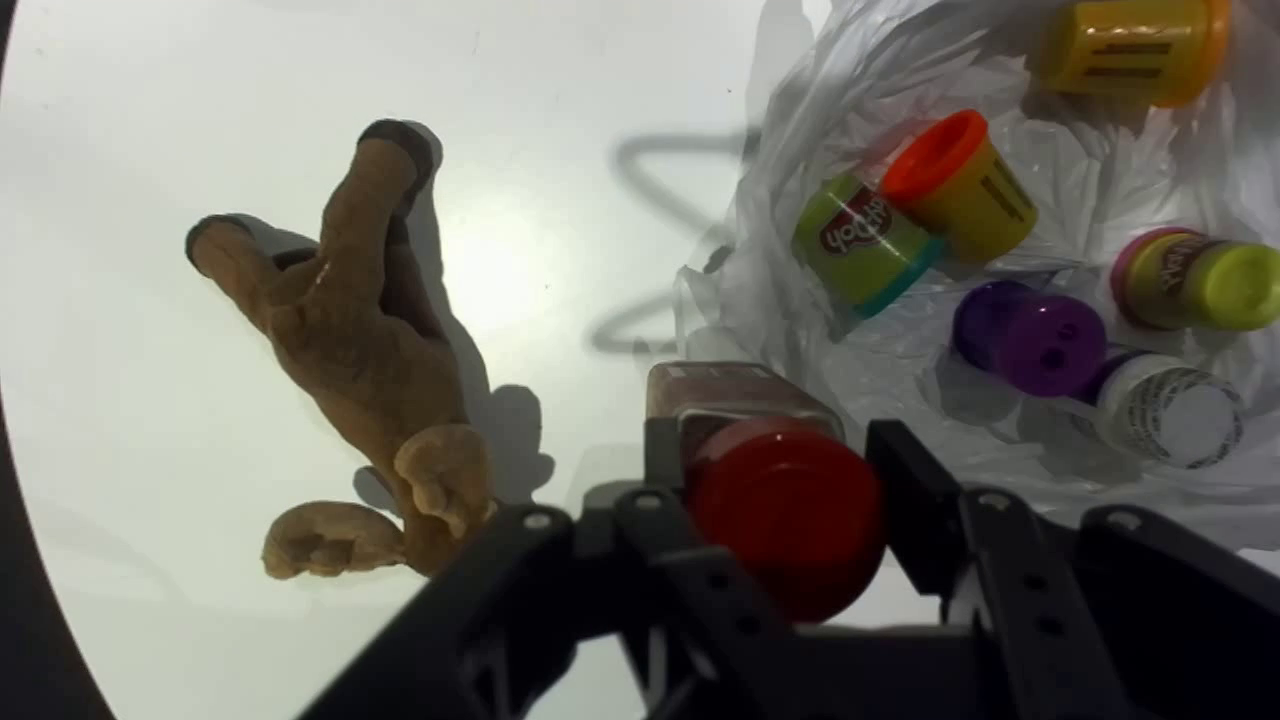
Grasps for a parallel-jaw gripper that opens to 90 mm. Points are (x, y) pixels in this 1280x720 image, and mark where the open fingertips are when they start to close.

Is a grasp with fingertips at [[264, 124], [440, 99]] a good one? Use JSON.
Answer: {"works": false, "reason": "slips"}

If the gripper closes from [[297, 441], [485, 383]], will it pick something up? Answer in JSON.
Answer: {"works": false, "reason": "slips"}

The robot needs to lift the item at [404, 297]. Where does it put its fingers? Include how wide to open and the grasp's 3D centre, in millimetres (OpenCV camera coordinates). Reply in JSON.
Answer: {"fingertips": [[316, 458], [498, 420]], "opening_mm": 83, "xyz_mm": [-104, 33, 320]}

